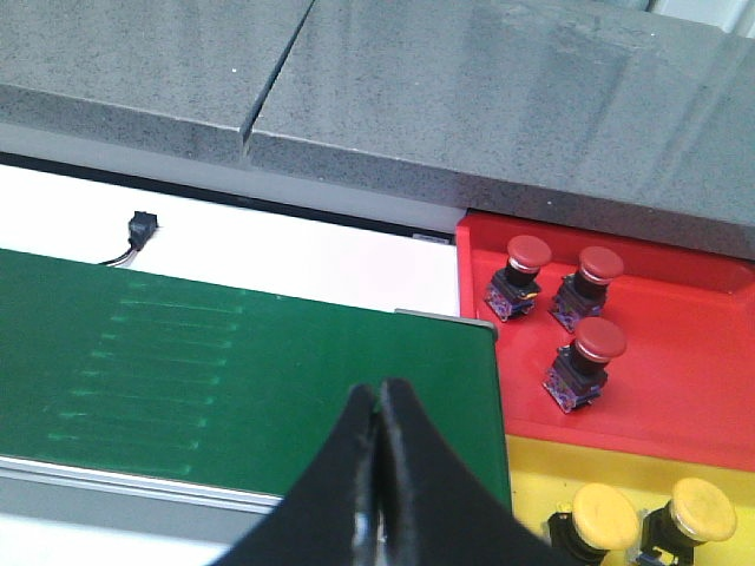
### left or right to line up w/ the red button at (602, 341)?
Right

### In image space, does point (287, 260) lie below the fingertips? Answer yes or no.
No

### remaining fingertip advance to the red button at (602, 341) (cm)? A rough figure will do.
Roughly 29 cm

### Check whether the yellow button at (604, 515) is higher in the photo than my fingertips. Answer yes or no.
No

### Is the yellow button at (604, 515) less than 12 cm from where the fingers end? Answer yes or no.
No

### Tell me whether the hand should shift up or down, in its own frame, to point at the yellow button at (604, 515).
Down

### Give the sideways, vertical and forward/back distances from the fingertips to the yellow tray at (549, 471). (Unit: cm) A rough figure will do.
Right by 12 cm; down by 21 cm; forward by 25 cm

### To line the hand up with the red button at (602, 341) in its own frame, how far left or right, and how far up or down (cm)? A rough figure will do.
Right by 16 cm; down by 13 cm

